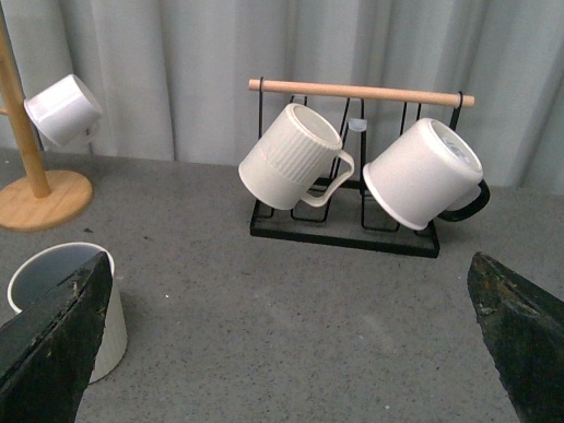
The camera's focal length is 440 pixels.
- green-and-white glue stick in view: no
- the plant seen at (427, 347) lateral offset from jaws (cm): no plant in this image
